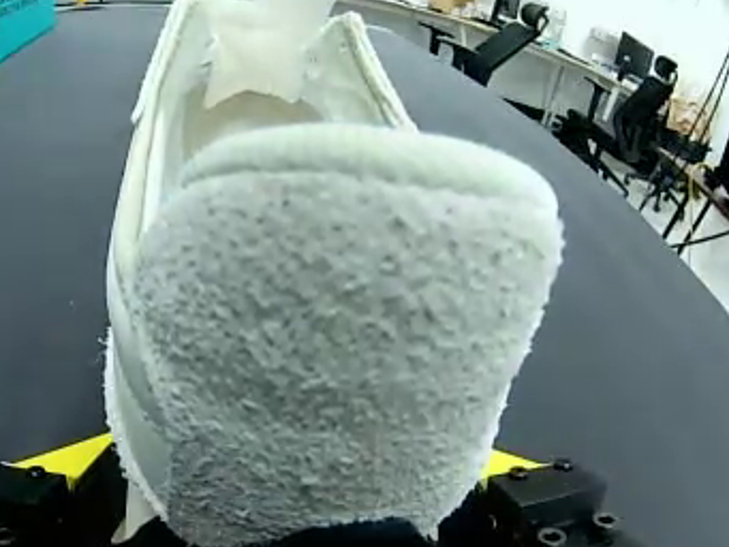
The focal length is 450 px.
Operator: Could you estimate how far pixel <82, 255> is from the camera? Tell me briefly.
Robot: The distance from the camera to pixel <82, 255> is 17.1 centimeters.
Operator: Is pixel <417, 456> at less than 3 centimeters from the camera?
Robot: No
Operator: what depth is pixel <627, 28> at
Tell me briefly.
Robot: The camera is separated from pixel <627, 28> by 354.3 centimeters.
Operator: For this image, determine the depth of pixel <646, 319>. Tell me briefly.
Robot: From the viewpoint of this photo, pixel <646, 319> is 25.8 centimeters away.
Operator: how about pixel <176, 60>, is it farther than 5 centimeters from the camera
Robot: Yes
